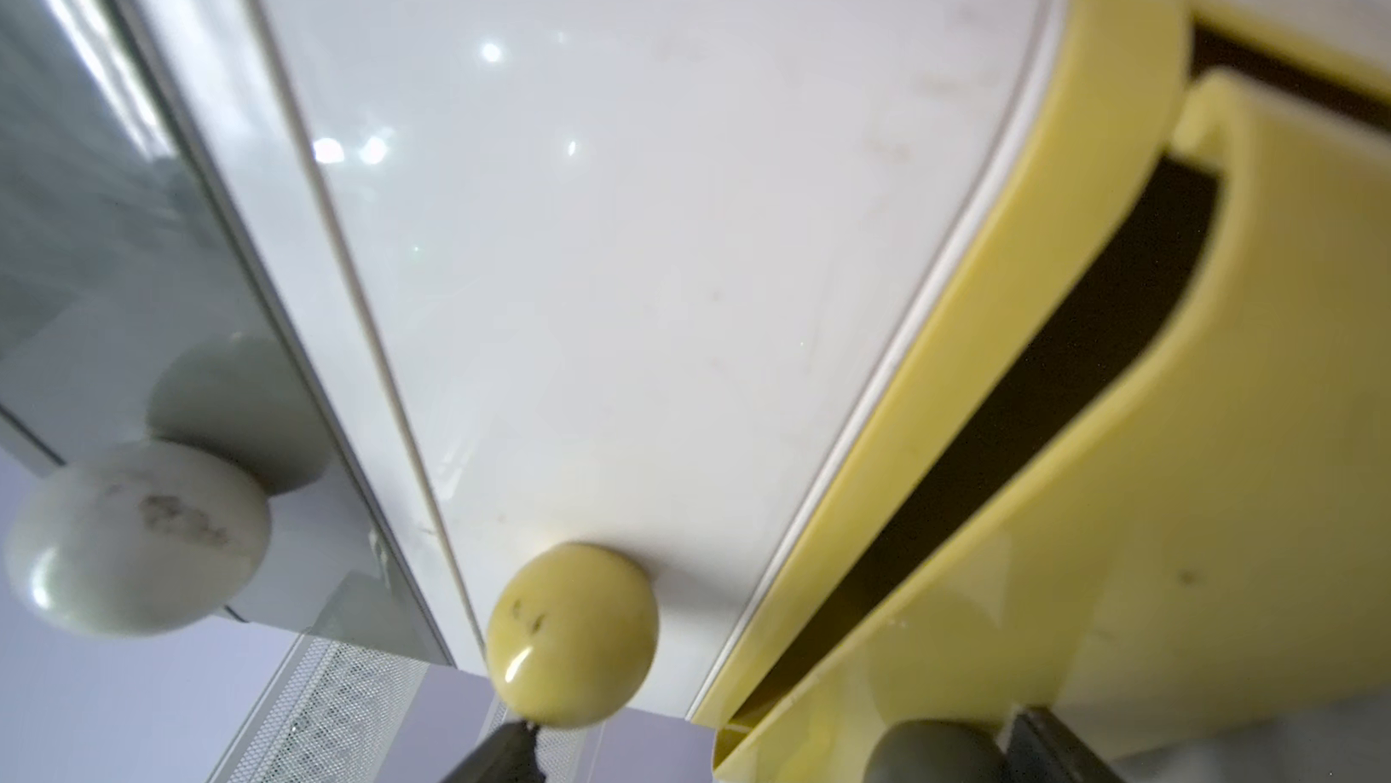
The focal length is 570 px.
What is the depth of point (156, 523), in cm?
8.7
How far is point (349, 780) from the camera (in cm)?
50.1
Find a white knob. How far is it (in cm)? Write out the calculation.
Position in the image: (141, 532)
Opposite edges: (122, 445), (153, 633)
Apparent size = √((153 - 122)² + (633 - 445)²) = 191 px
True size ≈ 2.8 cm
Distance from the camera = focal length × true size / apparent size = 570 × 2.8 / 191 = 8.4 cm
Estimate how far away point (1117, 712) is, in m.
0.088
